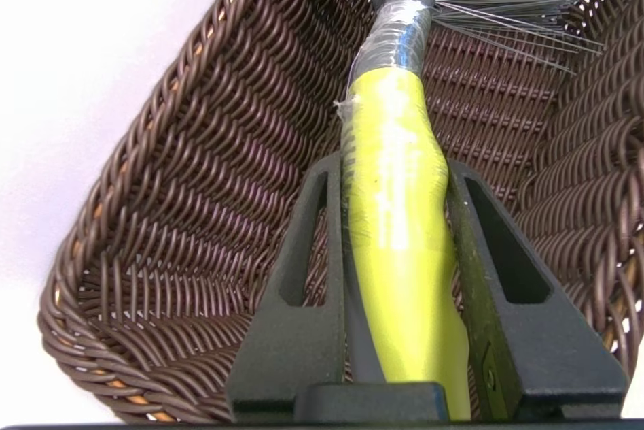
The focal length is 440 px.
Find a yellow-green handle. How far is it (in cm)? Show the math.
Location: (396, 170)
Edge pixels: (353, 252), (451, 240)
Apparent size = sqrt((451 - 353)^2 + (252 - 240)^2) = 99 px
Real size: about 2.5 cm
Distance = focal length * real size / apparent size = 440 * 2.5 / 99 = 11.1 cm
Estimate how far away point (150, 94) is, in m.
0.192
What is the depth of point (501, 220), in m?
0.098
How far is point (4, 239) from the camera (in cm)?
15.9
